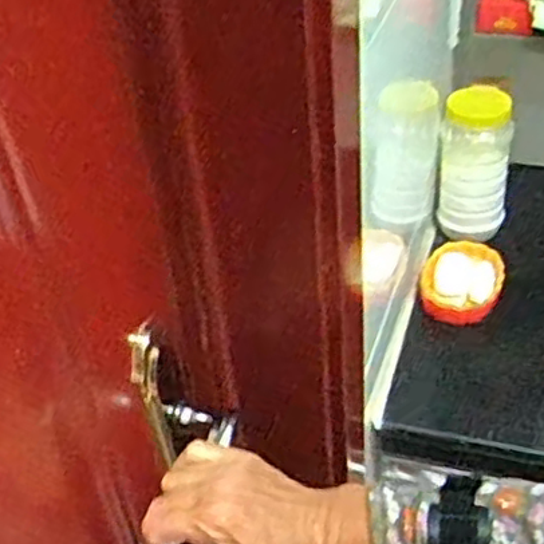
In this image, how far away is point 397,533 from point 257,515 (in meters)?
0.083

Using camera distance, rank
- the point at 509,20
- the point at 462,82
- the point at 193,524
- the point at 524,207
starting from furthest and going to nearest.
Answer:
the point at 524,207
the point at 462,82
the point at 509,20
the point at 193,524

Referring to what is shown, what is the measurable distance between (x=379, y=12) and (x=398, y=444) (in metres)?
0.518

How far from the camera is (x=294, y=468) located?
67.3cm

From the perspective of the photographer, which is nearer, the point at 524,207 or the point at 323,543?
the point at 323,543

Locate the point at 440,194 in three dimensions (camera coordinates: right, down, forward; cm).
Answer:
(21.1, -9.6, 102.6)

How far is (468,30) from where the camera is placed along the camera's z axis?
0.955 metres

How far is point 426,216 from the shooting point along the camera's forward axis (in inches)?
42.18

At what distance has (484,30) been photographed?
95.2 centimetres

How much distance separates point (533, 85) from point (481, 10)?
0.134m

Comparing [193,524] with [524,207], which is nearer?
[193,524]

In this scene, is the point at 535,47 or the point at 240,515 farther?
the point at 535,47

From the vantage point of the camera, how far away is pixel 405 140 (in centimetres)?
100.5

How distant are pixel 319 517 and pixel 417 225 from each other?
64.5cm

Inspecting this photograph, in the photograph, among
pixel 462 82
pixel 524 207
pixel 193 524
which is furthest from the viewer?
pixel 524 207

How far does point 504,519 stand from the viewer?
0.457 meters

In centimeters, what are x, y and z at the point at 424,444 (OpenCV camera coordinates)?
(15.4, 17.4, 81.1)

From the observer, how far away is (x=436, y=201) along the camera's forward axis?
106.4cm

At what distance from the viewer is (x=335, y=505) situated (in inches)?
19.74

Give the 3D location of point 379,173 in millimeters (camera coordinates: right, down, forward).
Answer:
(136, -123, 1028)

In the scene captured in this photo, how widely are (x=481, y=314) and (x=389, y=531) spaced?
49.1cm

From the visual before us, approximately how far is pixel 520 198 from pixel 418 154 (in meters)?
0.240

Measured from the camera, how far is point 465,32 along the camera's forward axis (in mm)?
960
